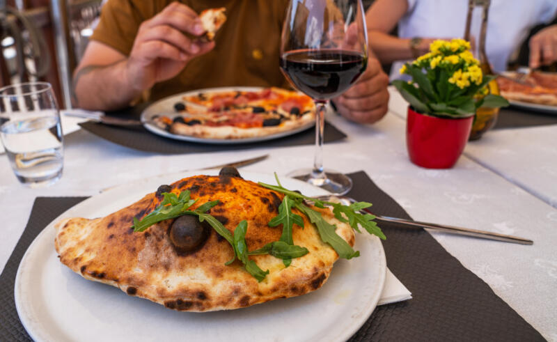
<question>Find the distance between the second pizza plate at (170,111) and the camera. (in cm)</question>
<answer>85.5</answer>
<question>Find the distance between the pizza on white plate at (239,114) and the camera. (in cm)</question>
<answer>83.1</answer>
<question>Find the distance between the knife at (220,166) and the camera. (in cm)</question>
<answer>65.3</answer>
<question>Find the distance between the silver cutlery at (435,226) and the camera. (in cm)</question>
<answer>52.6</answer>
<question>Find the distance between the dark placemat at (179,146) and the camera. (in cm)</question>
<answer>72.7</answer>
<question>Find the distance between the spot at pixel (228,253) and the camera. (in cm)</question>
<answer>43.2</answer>
